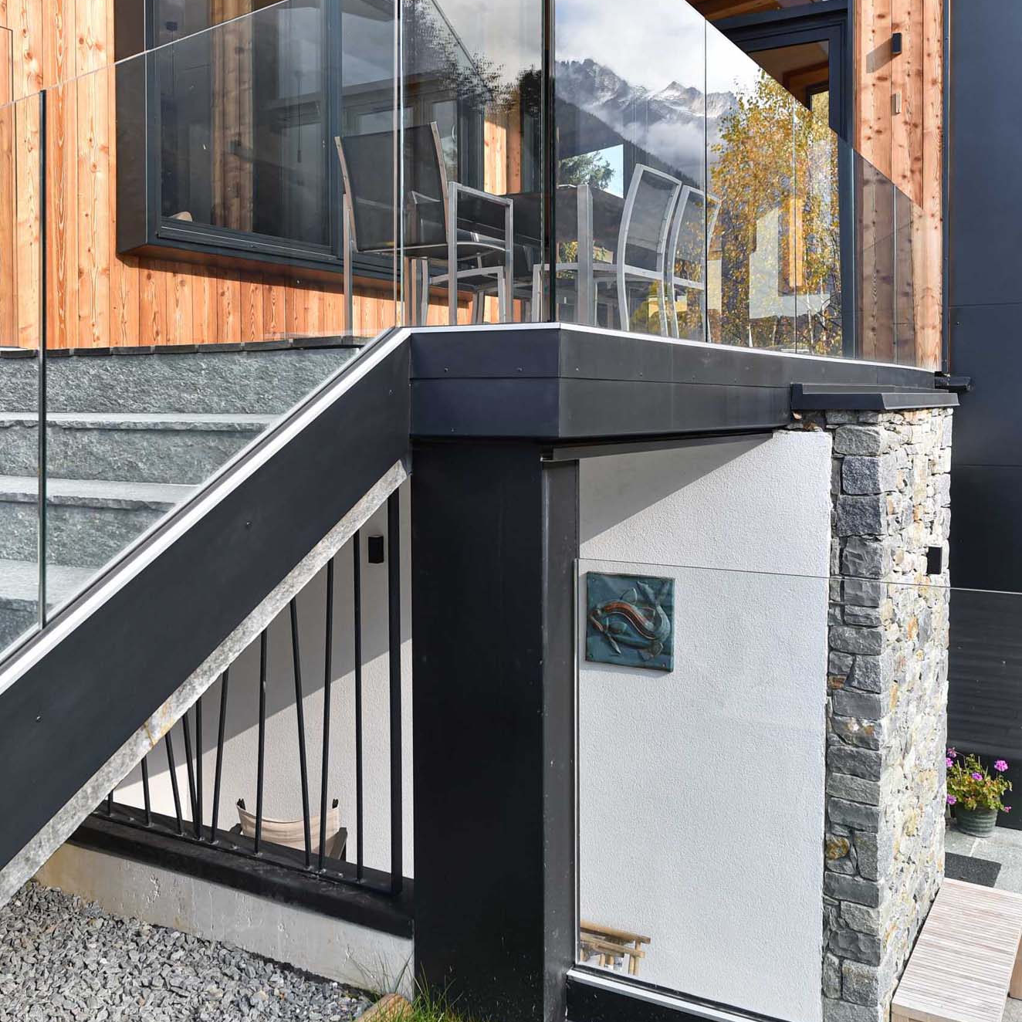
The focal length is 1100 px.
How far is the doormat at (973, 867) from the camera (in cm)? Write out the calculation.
Endpoints: (944, 863), (998, 875)
Actual size ~ 13.6 cm
Size in pixels = sqrt((998 - 944)**2 + (875 - 863)**2) = 55 px
Distance = focal length * actual size / size in pixels = 1100 * 13.6 / 55 = 272.0 cm
